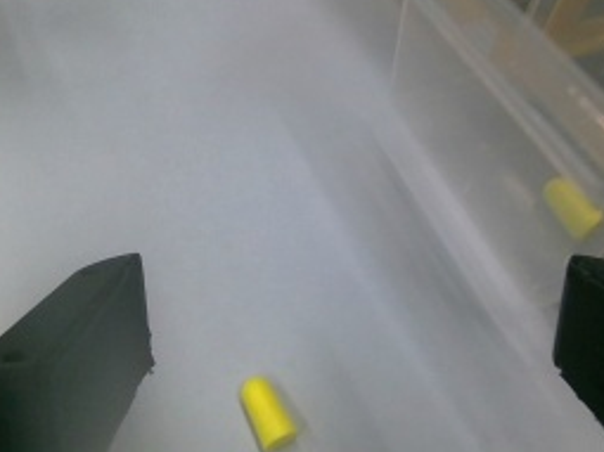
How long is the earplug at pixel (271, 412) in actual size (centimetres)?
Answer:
2.6 cm
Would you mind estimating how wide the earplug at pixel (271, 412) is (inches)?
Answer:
0.5 in
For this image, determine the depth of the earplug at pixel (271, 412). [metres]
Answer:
0.172 m
